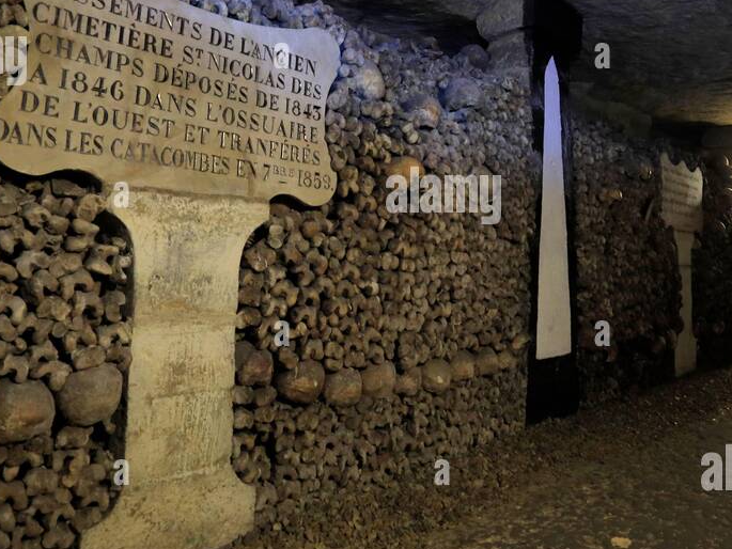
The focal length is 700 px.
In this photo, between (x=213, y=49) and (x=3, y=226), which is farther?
(x=213, y=49)

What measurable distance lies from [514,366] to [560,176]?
147 centimetres

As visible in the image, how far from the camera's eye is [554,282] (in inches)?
196

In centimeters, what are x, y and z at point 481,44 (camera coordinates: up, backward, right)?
(172, -512, 87)

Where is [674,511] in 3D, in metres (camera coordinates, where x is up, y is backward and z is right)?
(-1.17, -3.37, 1.53)

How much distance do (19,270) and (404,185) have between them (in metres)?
1.91

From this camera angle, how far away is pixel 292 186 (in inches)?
127

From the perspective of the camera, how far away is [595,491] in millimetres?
3679

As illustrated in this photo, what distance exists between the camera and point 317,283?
3361 millimetres

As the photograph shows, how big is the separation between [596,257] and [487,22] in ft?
7.05

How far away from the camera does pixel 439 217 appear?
4.01 m

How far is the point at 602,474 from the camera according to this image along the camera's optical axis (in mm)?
3962

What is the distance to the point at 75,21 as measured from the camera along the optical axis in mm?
2527

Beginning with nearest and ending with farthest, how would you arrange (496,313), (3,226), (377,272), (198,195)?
1. (3,226)
2. (198,195)
3. (377,272)
4. (496,313)

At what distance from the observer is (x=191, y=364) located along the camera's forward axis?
2.87 m

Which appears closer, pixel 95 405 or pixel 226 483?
pixel 95 405

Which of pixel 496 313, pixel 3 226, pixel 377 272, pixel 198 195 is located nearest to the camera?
pixel 3 226

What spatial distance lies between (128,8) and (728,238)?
7.77 meters

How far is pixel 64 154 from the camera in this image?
2.50 m

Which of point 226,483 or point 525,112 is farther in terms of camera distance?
point 525,112

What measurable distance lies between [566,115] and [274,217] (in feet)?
9.34

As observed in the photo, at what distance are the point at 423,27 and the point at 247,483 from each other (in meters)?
3.39

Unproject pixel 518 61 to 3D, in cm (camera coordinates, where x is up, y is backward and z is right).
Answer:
(146, -466, 105)
